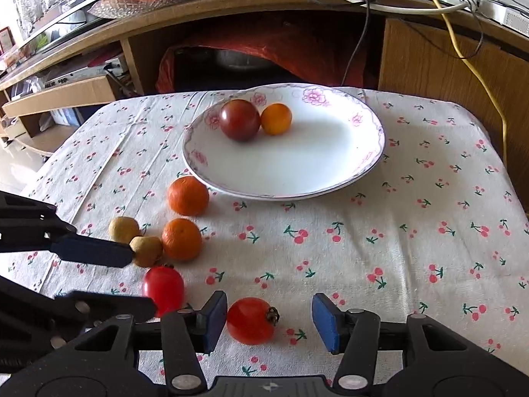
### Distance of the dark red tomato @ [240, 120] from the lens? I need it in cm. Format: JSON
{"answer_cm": 24.9}

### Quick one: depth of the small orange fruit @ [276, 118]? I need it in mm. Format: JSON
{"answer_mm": 261}

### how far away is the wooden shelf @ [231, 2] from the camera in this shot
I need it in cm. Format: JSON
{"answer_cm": 26.8}

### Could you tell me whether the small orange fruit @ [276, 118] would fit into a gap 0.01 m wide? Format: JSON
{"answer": false}

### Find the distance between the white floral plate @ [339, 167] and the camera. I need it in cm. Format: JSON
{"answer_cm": 23.6}

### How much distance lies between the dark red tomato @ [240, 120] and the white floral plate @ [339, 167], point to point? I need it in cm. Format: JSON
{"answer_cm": 10.1}

